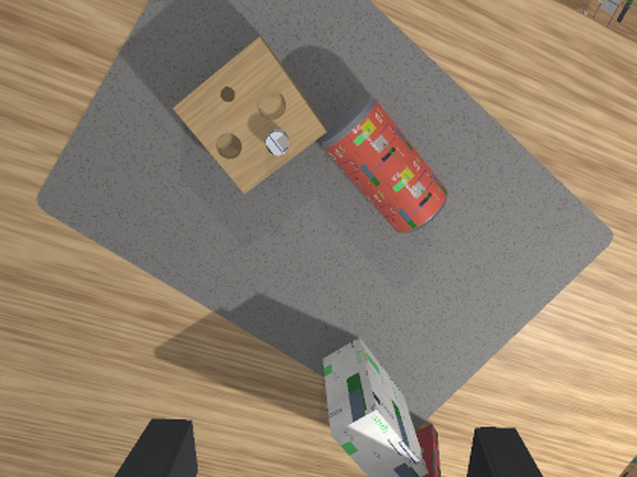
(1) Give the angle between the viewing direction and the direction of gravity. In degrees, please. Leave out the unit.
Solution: 21
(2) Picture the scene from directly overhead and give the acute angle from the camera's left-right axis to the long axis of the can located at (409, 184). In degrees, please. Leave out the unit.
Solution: 48
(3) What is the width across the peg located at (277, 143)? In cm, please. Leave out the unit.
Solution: 2.0
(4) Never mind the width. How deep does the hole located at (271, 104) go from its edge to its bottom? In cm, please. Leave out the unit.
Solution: 0.5
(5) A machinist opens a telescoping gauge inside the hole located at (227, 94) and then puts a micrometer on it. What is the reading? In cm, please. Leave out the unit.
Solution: 1.3
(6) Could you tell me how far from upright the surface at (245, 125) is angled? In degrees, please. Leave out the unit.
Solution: 90
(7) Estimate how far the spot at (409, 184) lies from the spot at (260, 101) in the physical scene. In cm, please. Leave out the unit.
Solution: 15.2
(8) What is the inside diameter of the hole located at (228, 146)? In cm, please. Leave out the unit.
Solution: 2.3
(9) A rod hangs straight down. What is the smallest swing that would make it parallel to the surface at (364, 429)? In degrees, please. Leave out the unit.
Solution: 90
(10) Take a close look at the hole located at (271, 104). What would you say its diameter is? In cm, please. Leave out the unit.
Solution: 2.5
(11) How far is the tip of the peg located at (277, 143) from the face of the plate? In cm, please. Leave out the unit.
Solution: 1.7
